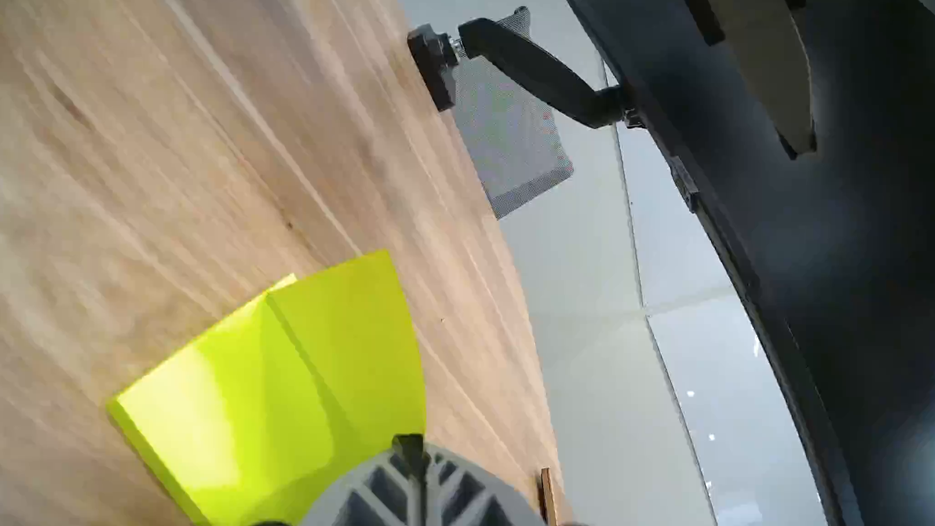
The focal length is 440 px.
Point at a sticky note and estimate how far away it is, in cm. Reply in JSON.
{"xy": [350, 342], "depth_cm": 13.0}
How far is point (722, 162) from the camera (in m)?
0.34
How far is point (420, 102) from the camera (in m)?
0.47
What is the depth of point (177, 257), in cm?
11.5
